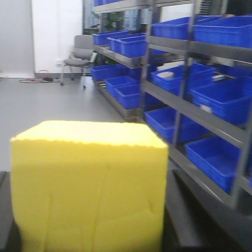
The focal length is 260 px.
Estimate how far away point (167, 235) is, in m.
0.08
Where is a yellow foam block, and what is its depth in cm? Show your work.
Location: (89, 179)
Edges: (11, 186), (166, 186)
Size in pixels = 166 − 11 = 155 px
Actual size ≈ 4.6 cm
Distance = focal length × actual size / size in pixels = 260 × 4.6 / 155 = 7.7 cm
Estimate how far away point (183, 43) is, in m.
1.84
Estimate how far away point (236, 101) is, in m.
1.47
